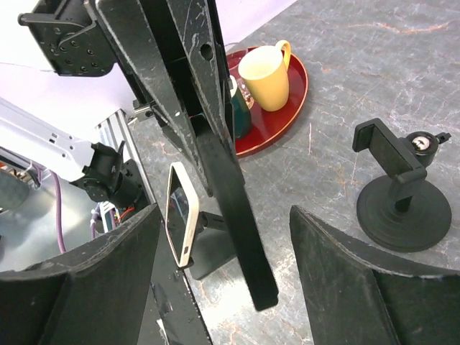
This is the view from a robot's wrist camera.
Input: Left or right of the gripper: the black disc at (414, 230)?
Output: right
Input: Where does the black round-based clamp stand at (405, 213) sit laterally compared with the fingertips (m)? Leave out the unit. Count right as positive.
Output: 0.238
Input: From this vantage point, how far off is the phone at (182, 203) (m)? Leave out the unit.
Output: 0.327
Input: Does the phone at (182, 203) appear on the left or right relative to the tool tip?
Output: left
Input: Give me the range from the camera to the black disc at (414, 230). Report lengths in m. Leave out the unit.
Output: 0.359
